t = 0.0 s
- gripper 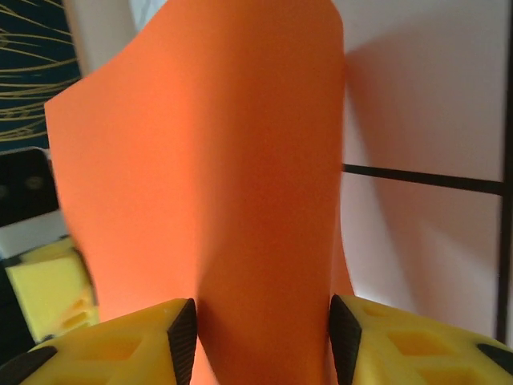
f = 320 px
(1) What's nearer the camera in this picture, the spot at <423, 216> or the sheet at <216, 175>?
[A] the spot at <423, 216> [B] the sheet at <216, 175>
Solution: [B] the sheet at <216, 175>
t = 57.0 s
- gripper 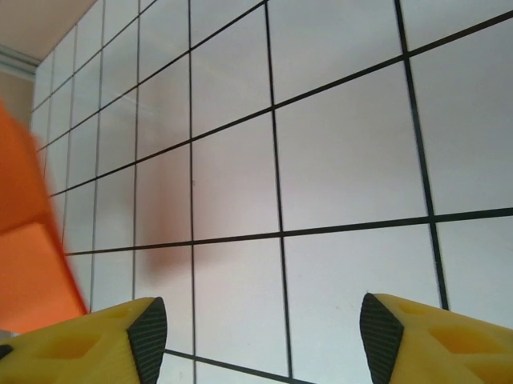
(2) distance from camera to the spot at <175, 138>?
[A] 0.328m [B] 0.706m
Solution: [A] 0.328m
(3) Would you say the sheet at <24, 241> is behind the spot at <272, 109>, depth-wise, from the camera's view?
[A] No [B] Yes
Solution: [A] No
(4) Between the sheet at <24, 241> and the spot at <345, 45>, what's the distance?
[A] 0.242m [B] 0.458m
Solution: [A] 0.242m
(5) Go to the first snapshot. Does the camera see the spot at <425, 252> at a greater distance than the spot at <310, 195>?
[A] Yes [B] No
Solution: [A] Yes
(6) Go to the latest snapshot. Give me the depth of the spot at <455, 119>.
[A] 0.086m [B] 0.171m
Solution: [B] 0.171m
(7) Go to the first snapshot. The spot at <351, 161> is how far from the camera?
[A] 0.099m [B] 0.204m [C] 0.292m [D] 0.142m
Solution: [D] 0.142m
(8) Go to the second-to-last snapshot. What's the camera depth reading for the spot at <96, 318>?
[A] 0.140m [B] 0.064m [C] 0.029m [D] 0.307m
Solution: [A] 0.140m
